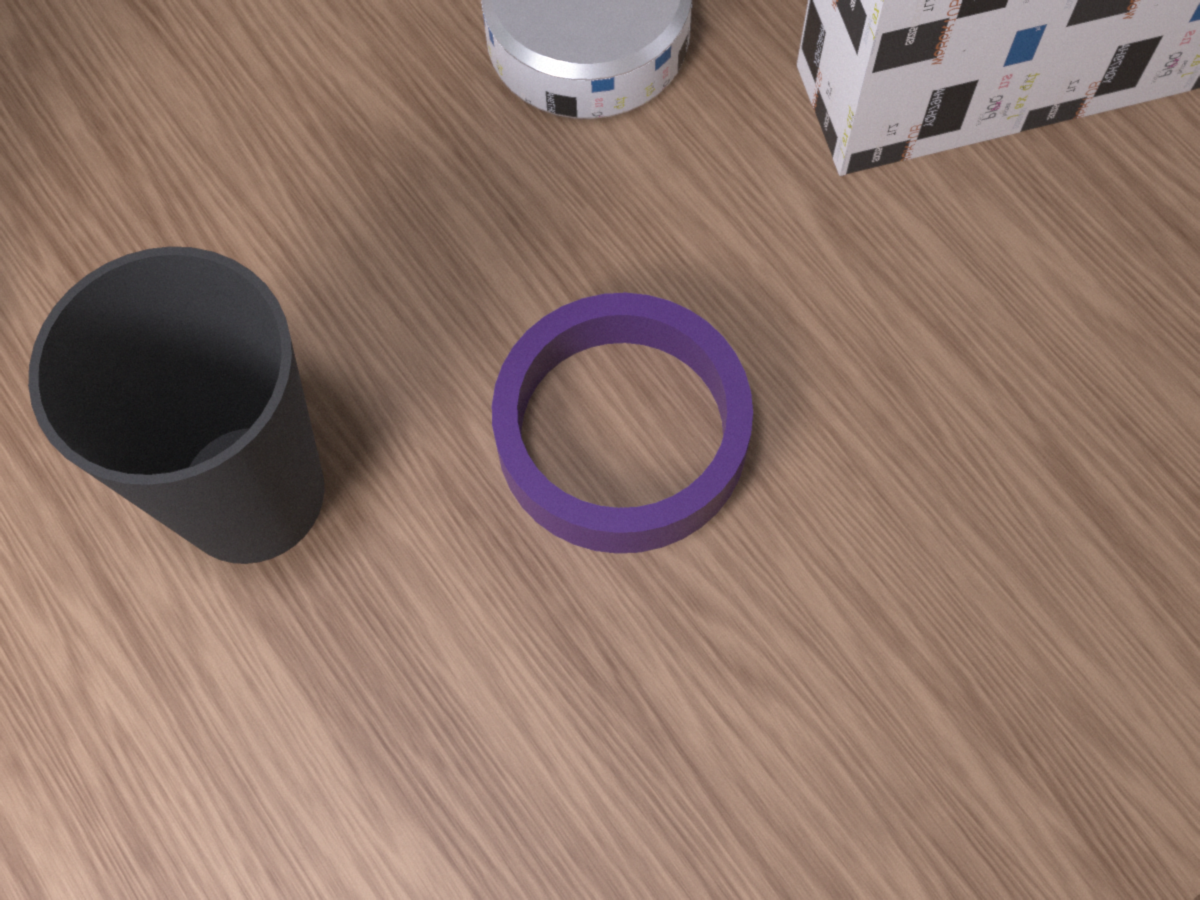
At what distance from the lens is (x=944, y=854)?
0.493 metres

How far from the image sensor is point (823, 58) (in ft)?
1.878

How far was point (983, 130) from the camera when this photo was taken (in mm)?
588

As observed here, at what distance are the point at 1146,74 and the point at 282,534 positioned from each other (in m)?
0.381

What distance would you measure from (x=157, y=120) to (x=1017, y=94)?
0.348 metres

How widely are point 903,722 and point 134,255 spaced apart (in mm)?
299

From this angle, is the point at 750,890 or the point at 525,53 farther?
the point at 525,53

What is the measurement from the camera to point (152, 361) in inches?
19.45

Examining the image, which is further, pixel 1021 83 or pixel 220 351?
pixel 1021 83

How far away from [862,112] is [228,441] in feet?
0.881

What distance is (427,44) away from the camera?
2.031 feet

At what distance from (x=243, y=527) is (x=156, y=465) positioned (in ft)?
0.178

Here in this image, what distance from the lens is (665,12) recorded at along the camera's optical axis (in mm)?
580

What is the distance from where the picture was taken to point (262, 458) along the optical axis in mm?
446

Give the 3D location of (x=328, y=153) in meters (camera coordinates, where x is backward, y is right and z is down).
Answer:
(-0.600, -0.111, -0.121)

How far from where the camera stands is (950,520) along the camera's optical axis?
1.761ft

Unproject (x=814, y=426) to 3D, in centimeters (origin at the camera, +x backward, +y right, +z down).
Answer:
(-55.1, 8.1, -0.9)

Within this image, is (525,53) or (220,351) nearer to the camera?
(220,351)

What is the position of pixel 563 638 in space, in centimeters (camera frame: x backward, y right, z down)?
(-52.2, -1.3, 6.7)

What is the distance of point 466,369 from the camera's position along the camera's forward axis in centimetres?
56.2

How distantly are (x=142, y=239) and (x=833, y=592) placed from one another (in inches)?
12.02
